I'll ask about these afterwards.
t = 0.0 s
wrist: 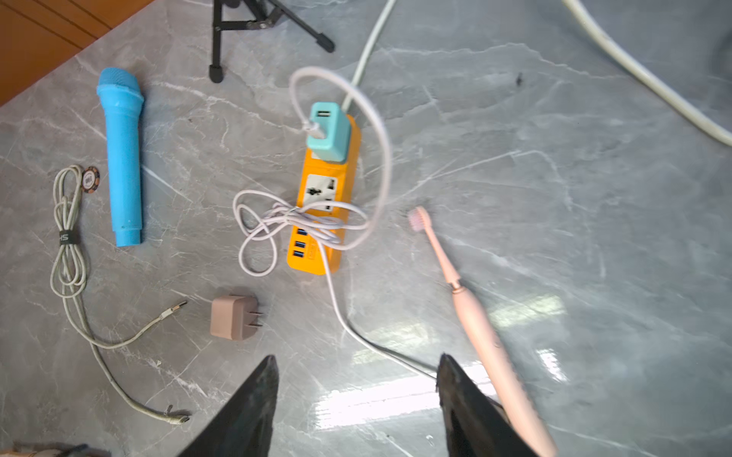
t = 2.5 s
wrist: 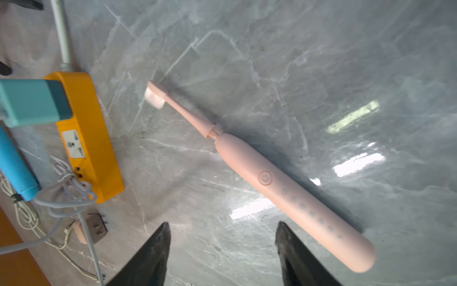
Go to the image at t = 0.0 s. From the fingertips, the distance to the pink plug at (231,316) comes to 24.3 centimeters.
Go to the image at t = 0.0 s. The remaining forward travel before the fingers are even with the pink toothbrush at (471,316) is 11.0 centimeters.
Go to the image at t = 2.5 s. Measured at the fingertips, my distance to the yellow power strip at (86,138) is 20.3 centimeters.
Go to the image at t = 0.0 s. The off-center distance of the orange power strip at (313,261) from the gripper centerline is 4.8 centimeters to the left.
